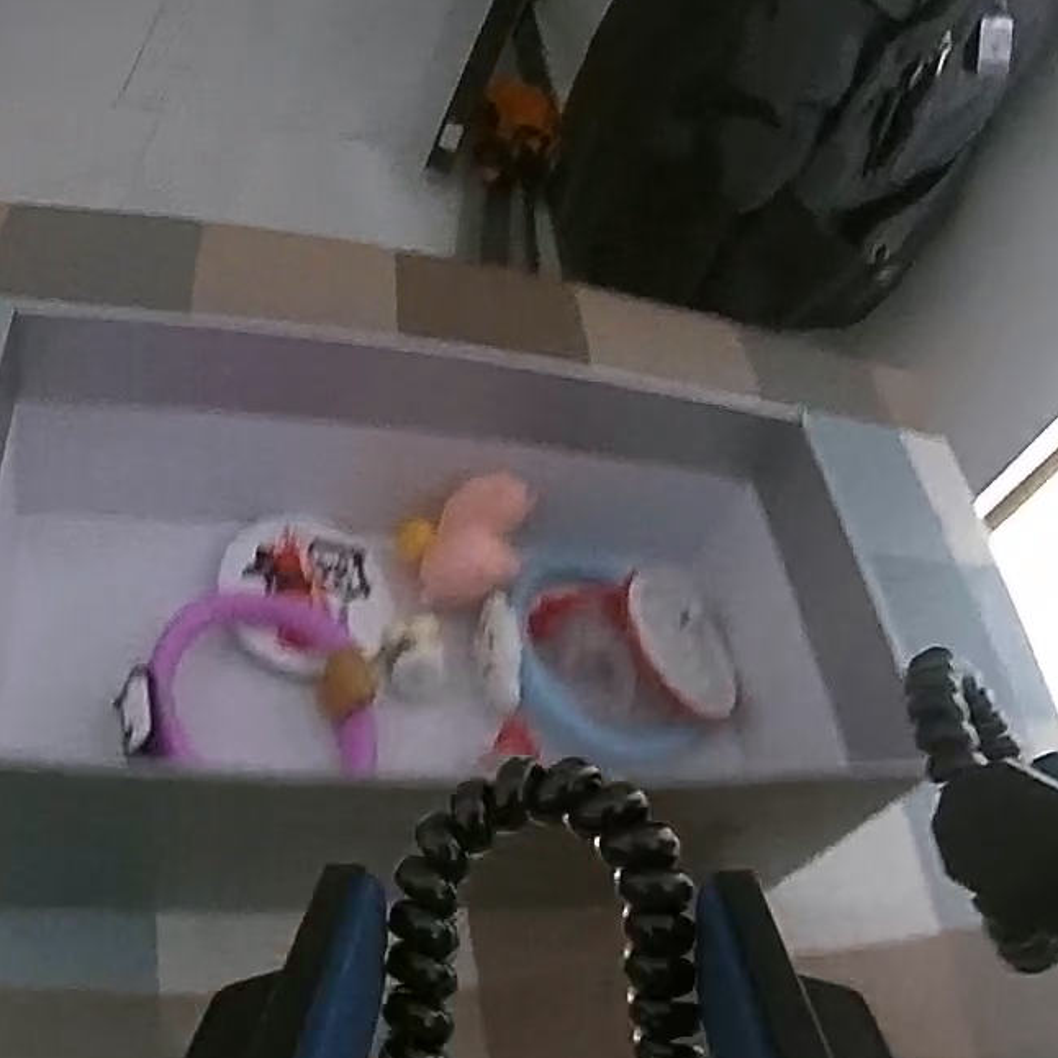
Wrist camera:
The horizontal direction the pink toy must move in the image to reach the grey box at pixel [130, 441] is left.
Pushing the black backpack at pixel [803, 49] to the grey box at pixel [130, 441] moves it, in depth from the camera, closer
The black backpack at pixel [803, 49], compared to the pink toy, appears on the right side in the image.
